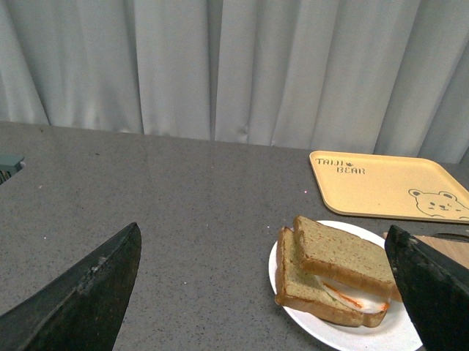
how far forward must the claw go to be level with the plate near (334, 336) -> Along the tool axis, the plate near (334, 336) sits beyond the tool tip by 0.106 m.
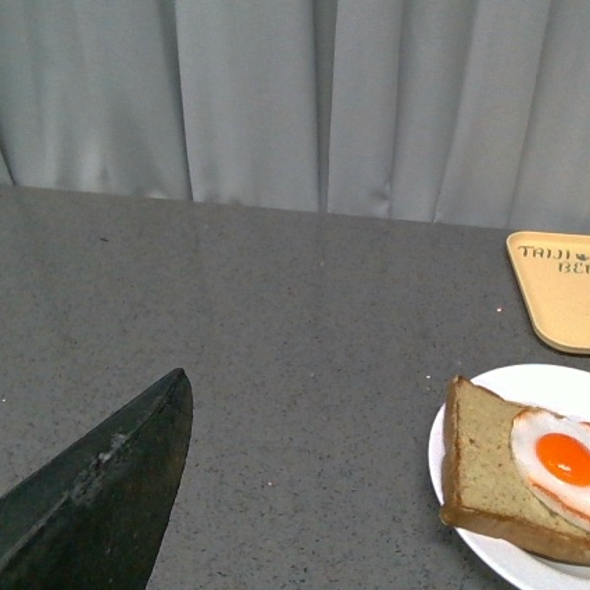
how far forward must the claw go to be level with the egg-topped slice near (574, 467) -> Along the tool axis, the egg-topped slice near (574, 467) sits beyond the tool tip by 0.177 m.
